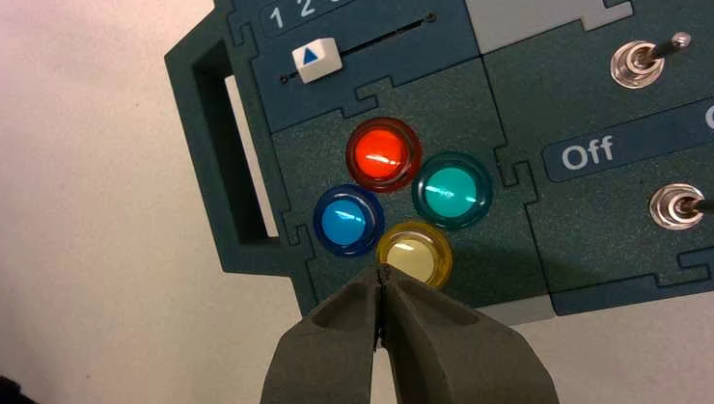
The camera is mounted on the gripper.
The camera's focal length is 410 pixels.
Figure out whether the surface at 308,123 or the surface at 648,125 is nearer the camera. surface at 648,125
Give me the range from the camera to the blue button. (in centimeters) Number only. 17.7
Assess if the surface at 477,71 is at a larger distance from the camera than the surface at 127,360. no
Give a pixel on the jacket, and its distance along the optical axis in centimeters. not in view
Give a pixel on a yellow button, and its distance along the optical axis in centimeters. 416,253, 17.0 cm
How far does the camera sit from the white slider, in centimeters? Number only. 16.8
